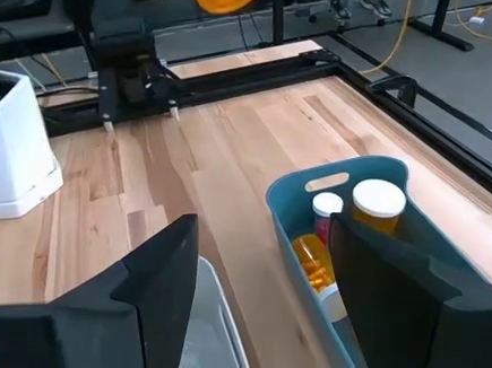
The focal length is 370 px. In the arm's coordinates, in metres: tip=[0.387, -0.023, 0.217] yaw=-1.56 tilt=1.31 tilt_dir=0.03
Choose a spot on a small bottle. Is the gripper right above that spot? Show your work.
Small bottle: pixel (328, 203)
Going straight down, the gripper lands: below the picture
Gap right in the picture ≈ 0.064 m
Gap up in the picture ≈ 0.172 m
Picture right, in the arm's axes = (cos(yaw), sin(yaw)) = (cos(-1.56), sin(-1.56)) = (0.011, -1.000)
Picture up, in the arm's axes = (-sin(yaw), cos(yaw)) = (1.000, 0.011)
Move = gap right * picture right + gap up * picture up = 0.064 * (0.011, -1.000) + 0.172 * (1.000, 0.011) = (0.173, -0.062) m
Target = tip + move = (0.387, -0.023) + (0.173, -0.062) = (0.560, -0.085) m
Length of the move = sqrt(0.173^2 + (-0.062)^2) = 0.184 m
Lined up (within 0.02 m)? 0.184 >= 0.02, so no
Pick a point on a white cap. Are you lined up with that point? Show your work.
White cap: pixel (380, 200)
Going straight down, the gripper lands: below the picture
Gap right in the picture ≈ 0.110 m
Gap up in the picture ≈ 0.170 m
Picture right, in the arm's axes = (cos(yaw), sin(yaw)) = (cos(-1.56), sin(-1.56)) = (0.011, -1.000)
Picture up, in the arm's axes = (-sin(yaw), cos(yaw)) = (1.000, 0.011)
Move = gap right * picture right + gap up * picture up = 0.110 * (0.011, -1.000) + 0.170 * (1.000, 0.011) = (0.171, -0.108) m
Target = tip + move = (0.387, -0.023) + (0.171, -0.108) = (0.558, -0.131) m
Length of the move = sqrt(0.171^2 + (-0.108)^2) = 0.202 m
Lined up (within 0.02 m)? 0.202 >= 0.02, so no
